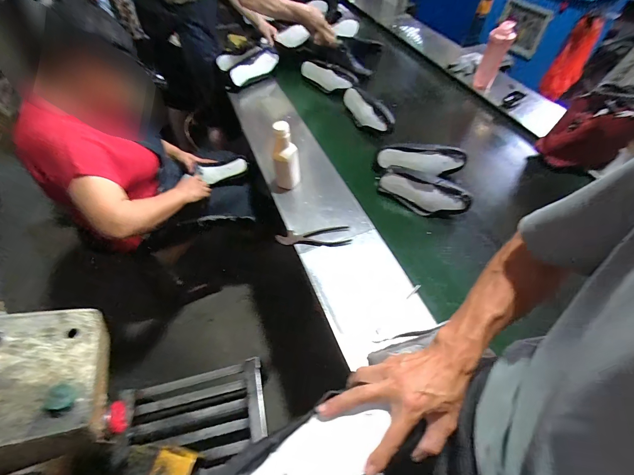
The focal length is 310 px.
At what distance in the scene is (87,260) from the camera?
1.201m

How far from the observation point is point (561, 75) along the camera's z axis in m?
2.092

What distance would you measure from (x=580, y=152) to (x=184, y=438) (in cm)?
159.2

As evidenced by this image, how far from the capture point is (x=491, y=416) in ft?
1.238

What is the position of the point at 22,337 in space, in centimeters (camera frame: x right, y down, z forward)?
(-55.1, 18.6, 57.4)

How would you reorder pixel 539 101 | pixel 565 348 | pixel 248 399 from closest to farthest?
pixel 565 348 → pixel 248 399 → pixel 539 101

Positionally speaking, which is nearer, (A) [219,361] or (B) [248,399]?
(B) [248,399]

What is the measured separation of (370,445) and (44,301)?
1.328m

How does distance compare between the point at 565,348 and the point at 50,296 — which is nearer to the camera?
the point at 565,348

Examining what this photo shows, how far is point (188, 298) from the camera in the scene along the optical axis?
1412mm

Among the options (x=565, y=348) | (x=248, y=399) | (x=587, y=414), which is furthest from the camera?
(x=248, y=399)

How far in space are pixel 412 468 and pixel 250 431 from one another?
687 mm

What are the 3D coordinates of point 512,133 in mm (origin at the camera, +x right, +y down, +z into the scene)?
(769, -408, 1210)

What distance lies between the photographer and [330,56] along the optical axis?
153.0cm

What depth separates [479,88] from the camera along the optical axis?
4.513ft

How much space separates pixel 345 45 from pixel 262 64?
45.1cm

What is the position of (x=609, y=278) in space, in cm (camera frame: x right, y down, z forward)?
(25.7, 3.6, 27.0)

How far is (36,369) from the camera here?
54.9 cm

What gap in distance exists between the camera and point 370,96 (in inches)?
46.69

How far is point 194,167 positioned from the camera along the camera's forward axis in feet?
3.692

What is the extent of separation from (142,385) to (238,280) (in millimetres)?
609

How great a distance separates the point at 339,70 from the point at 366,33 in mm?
659

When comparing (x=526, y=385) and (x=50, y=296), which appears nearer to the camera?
(x=526, y=385)
